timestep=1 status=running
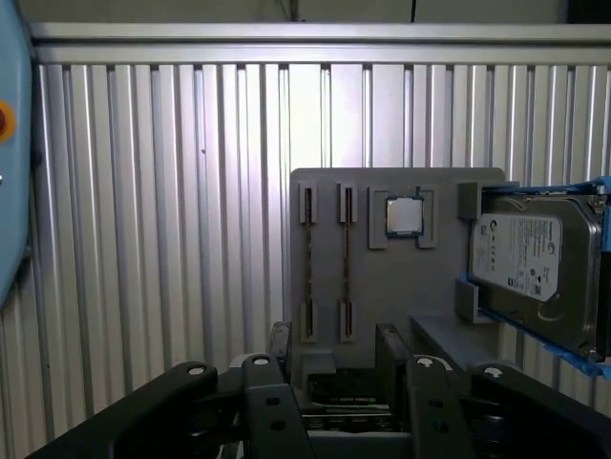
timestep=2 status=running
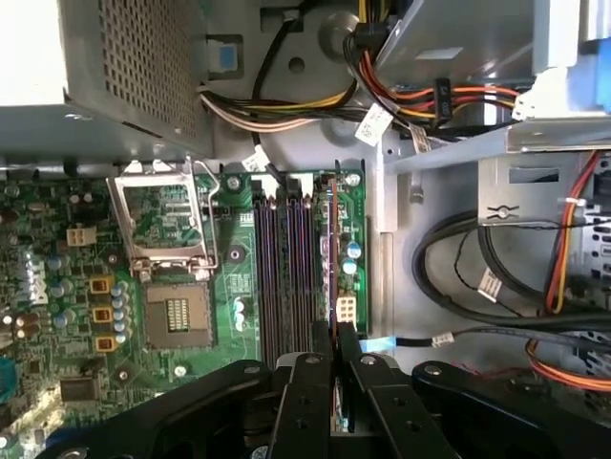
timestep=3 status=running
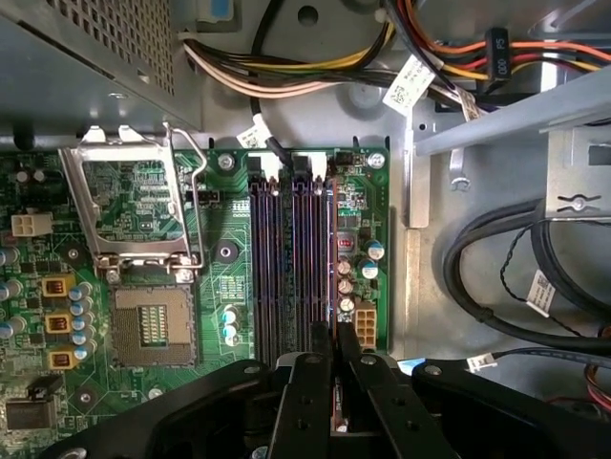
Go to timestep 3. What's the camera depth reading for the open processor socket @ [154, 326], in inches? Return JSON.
{"result_in": 7.4}
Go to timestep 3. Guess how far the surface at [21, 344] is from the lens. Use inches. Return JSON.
{"result_in": 7.4}
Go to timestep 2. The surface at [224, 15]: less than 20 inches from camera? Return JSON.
{"result": true}
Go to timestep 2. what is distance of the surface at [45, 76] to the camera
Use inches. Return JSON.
{"result_in": 3.3}
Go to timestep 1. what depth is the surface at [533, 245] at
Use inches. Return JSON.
{"result_in": 10.5}
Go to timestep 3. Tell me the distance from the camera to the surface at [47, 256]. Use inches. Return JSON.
{"result_in": 7.2}
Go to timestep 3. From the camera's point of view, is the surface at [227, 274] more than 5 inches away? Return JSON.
{"result": true}
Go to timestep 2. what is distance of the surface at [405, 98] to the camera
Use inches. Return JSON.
{"result_in": 7.9}
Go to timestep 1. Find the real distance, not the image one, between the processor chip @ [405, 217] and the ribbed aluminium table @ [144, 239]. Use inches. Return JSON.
{"result_in": 9.6}
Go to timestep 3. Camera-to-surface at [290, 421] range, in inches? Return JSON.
{"result_in": 3.2}
